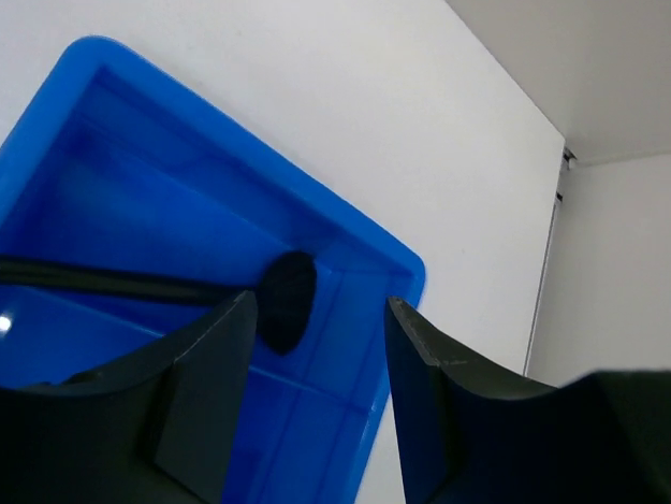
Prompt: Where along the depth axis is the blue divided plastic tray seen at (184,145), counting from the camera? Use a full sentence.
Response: The depth at the blue divided plastic tray seen at (184,145) is 18.7 centimetres.

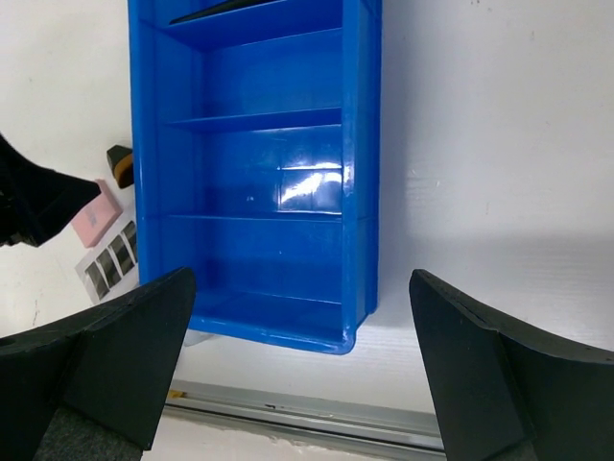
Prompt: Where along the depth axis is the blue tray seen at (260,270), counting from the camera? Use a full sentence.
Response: The depth at the blue tray seen at (260,270) is 37.3 centimetres.

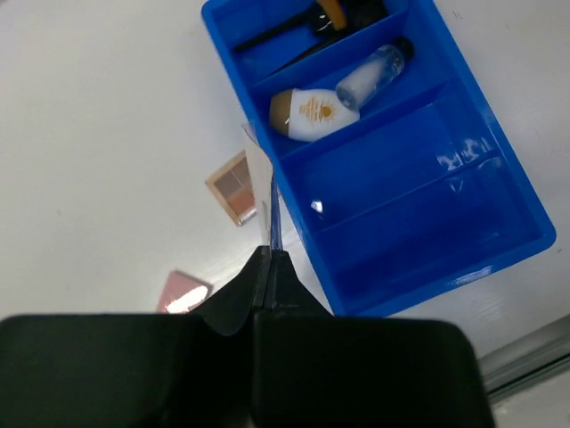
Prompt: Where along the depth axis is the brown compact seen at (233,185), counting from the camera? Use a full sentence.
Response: The depth at the brown compact seen at (233,185) is 41.0 centimetres.

